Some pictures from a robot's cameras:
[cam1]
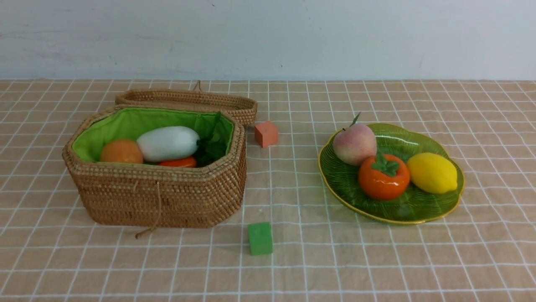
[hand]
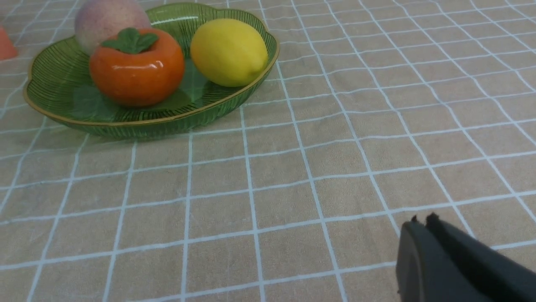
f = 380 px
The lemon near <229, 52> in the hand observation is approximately 3.0 inches in width.
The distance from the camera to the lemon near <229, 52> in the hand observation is 13.9 inches.
